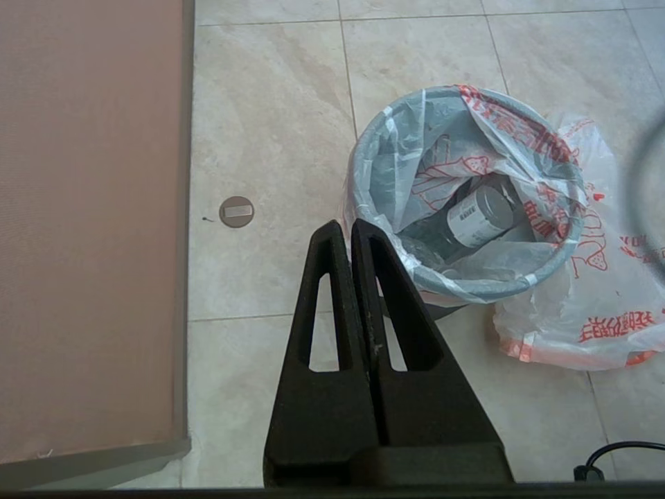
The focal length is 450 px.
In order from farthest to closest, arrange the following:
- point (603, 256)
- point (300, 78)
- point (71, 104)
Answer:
point (300, 78) > point (603, 256) > point (71, 104)

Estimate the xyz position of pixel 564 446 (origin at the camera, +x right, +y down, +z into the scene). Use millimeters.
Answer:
(340, 290, 677)

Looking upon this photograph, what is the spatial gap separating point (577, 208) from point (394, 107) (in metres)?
0.23

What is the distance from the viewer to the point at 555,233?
0.51 meters

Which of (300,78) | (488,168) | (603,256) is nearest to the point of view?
(488,168)

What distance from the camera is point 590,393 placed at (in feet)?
2.31

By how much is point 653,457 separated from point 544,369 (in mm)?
189

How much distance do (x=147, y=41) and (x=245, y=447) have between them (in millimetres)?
587

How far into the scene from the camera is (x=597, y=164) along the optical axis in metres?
0.76

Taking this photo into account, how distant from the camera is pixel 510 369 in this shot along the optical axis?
2.326ft

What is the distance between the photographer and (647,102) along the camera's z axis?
915mm

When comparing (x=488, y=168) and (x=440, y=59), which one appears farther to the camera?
(x=440, y=59)

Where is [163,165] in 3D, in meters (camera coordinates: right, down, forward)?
(-0.242, -0.119, 0.628)

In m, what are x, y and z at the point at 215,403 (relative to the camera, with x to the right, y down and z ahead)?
(-0.170, 0.222, 0.637)

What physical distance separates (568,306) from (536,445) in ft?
0.74

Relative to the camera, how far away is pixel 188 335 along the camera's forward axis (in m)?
0.66

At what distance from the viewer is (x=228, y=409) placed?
0.64 m

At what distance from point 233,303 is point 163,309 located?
0.440 feet

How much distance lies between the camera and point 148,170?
0.57 meters

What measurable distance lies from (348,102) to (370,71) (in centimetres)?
9.0

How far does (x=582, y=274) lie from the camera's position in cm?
64.1

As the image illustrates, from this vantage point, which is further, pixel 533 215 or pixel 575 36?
pixel 575 36

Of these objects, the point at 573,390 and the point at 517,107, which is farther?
the point at 573,390
